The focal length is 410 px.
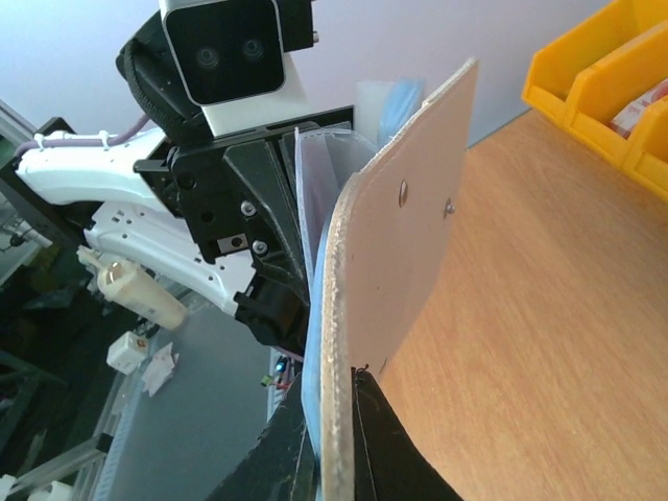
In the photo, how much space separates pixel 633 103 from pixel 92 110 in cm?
75.9

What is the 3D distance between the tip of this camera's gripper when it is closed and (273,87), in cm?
13.3

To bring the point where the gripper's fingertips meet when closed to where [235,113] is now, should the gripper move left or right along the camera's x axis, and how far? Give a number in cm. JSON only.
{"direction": "left", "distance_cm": 4.5}

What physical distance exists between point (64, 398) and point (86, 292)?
6.018 feet

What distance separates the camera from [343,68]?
65.6cm

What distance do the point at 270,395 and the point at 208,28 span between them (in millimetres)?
515

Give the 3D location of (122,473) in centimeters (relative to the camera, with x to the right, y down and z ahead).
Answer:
(-34.3, 37.2, 66.8)

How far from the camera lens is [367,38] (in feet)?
2.068

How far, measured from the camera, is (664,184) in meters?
0.385

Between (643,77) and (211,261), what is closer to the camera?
(211,261)

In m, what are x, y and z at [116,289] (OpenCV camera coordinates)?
(-0.406, 0.080, 0.772)

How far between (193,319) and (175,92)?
27.36 inches

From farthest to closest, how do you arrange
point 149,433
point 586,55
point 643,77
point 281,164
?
point 149,433
point 586,55
point 643,77
point 281,164

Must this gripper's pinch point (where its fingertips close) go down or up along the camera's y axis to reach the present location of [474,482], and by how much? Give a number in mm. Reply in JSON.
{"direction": "down", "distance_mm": 172}

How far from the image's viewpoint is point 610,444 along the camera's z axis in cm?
31.6

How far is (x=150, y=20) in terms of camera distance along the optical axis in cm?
21.6

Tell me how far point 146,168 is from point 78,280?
5.667m

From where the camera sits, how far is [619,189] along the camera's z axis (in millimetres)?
455

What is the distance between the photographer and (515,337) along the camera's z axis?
418 millimetres

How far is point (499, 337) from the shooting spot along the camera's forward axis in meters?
0.428

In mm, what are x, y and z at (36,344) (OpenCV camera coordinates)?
(-3031, 1001, 4169)

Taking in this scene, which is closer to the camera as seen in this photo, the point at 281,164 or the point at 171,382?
the point at 281,164

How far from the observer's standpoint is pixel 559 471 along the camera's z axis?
1.062ft

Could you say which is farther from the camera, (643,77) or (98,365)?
(98,365)

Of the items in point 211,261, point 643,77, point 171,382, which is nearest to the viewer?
point 211,261

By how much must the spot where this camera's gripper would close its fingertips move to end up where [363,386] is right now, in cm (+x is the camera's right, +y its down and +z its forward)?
(0.6, -0.6, -1.5)

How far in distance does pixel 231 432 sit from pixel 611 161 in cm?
58.9
